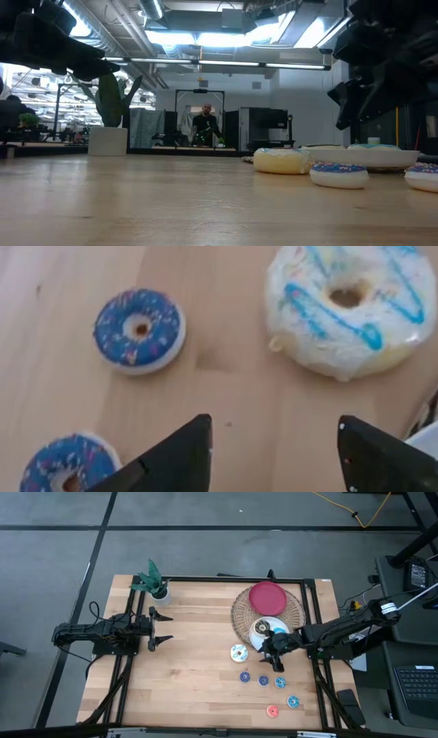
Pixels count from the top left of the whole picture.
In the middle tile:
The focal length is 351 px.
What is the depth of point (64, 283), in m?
0.218
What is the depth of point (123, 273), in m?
0.216
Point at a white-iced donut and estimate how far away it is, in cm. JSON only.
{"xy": [350, 284], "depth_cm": 17.0}
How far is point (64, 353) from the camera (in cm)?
20.0
